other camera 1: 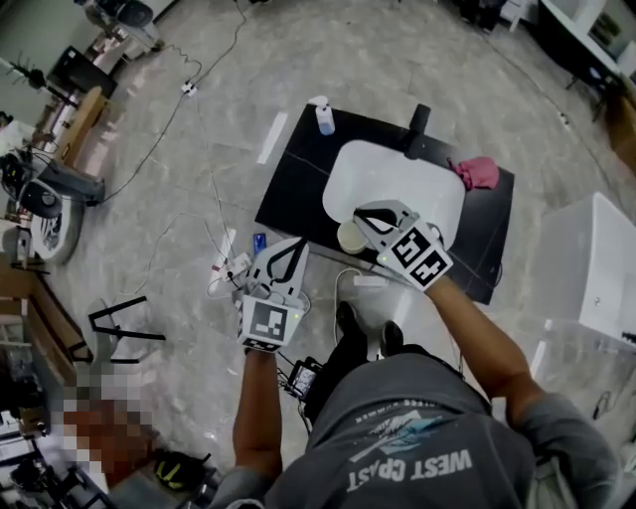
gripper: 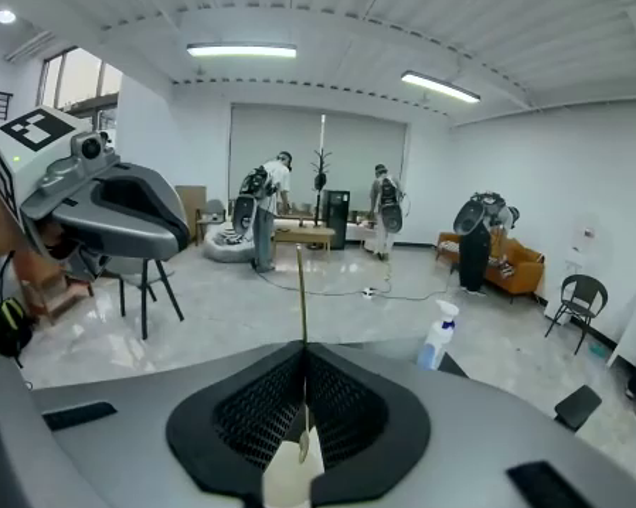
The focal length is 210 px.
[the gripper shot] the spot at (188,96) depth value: 9.3 feet
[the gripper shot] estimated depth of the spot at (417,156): 12.5 feet
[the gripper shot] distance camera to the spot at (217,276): 7.6 feet
